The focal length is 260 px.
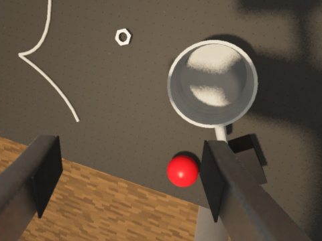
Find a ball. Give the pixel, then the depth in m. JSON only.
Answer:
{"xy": [183, 171], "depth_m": 0.346}

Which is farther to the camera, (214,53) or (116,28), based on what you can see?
(116,28)

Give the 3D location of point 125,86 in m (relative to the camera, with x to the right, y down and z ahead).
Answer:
(-0.051, -0.049, 0.376)

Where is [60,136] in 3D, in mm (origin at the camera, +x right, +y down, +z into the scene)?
(-164, 26, 422)

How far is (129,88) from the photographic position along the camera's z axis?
0.375 meters

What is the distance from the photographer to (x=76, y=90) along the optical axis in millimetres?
394

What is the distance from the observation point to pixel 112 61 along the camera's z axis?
370 millimetres

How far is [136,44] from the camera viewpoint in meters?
0.357

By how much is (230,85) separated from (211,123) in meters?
0.080

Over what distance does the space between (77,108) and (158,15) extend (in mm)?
183

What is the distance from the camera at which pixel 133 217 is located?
60.42 inches

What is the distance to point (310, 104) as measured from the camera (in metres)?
0.332

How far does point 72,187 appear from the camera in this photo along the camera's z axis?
157.5cm

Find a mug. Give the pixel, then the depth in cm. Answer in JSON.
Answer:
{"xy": [213, 85], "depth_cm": 34.6}

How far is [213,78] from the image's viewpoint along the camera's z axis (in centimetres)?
34.4

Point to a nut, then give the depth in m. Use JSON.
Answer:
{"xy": [119, 35], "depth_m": 0.352}

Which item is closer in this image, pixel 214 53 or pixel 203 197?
pixel 214 53

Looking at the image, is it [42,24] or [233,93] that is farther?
[42,24]

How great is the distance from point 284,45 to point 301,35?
20 mm

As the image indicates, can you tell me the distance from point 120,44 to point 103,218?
4.747 ft
